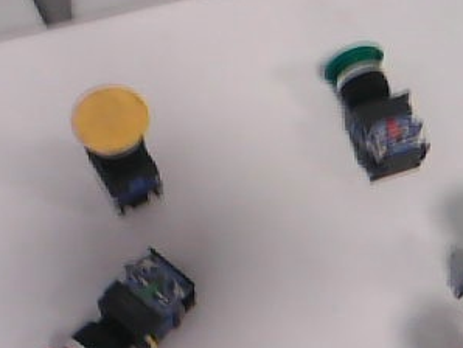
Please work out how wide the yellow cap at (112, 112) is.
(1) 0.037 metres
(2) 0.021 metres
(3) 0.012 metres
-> 1
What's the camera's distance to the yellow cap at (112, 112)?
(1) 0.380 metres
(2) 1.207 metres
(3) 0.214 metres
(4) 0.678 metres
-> 1
